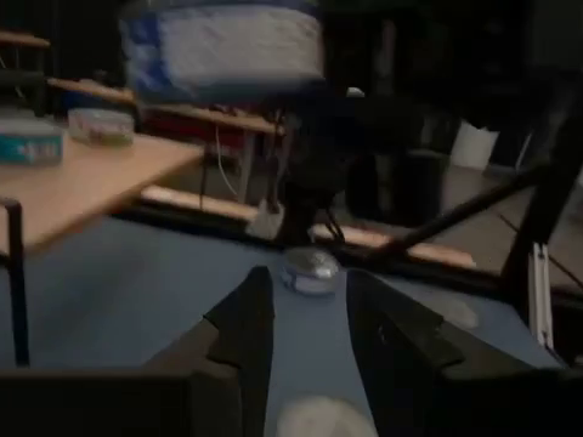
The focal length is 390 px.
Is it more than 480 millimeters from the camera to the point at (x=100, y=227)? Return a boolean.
true

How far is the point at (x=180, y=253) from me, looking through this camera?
58.8 centimeters

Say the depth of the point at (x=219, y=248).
62.7 centimeters

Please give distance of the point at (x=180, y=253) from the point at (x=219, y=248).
6.5 centimeters

